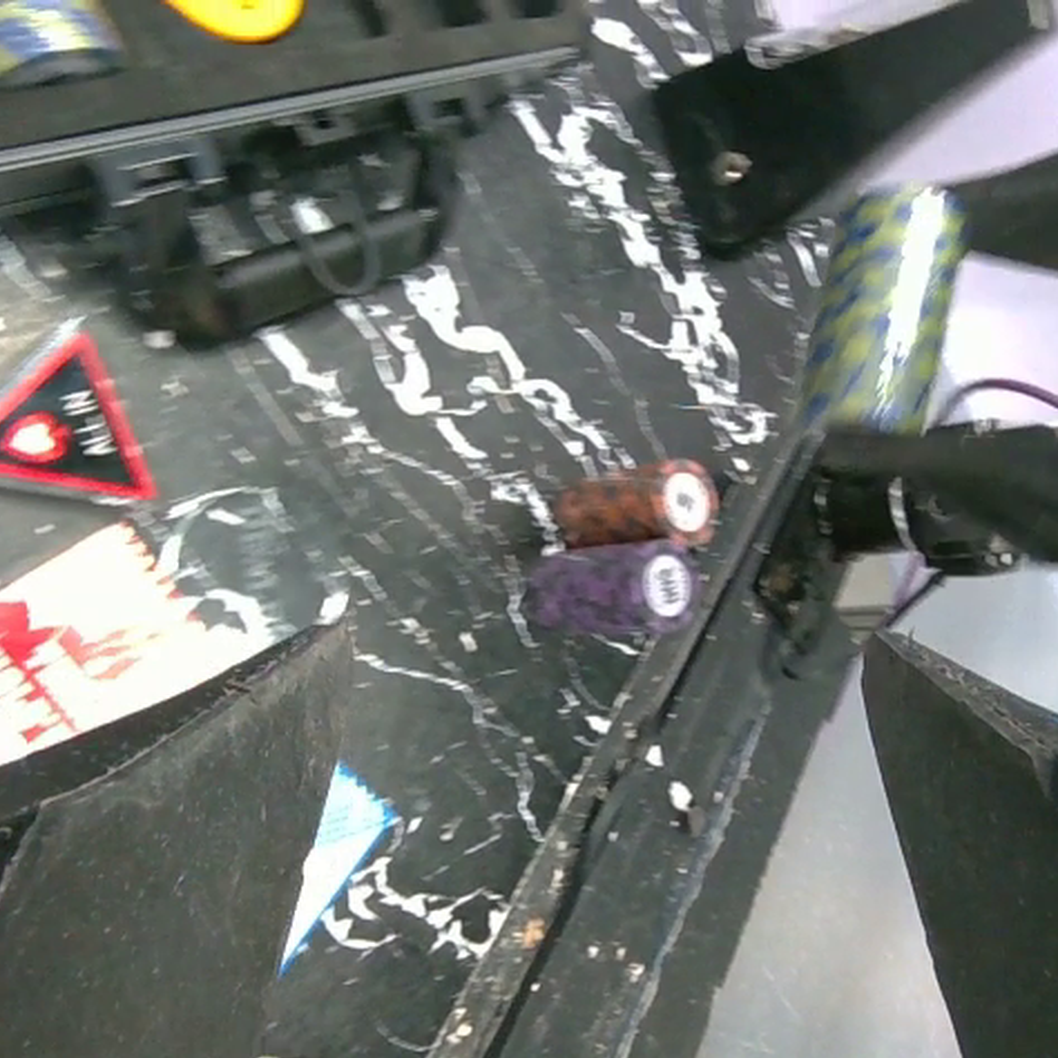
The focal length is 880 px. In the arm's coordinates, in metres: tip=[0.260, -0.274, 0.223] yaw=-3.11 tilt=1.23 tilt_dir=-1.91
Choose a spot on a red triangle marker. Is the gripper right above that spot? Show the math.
Red triangle marker: pixel (56, 434)
Where the gripper would land: (174, 682)
Offset right in the image ≈ -0.046 m
Offset up in the image ≈ 0.074 m
Image right, in the arm's axes = (cos(yaw), sin(yaw)) = (cos(-3.11), sin(-3.11)) = (-1.000, -0.032)
Image up, in the arm's axes = (-sin(yaw), cos(yaw)) = (0.032, -1.000)
Move = offset right × image right + offset up × image up = -0.046 × (-1.000, -0.032) + 0.074 × (0.032, -1.000) = (0.048, -0.073) m
New position = tip + move = (0.260, -0.274) + (0.048, -0.073) = (0.308, -0.347) m
Length of the move = √(0.048² + (-0.073)²) = 0.087 m
Lined up (within 0.02 m)? 0.087 ≥ 0.02, so no
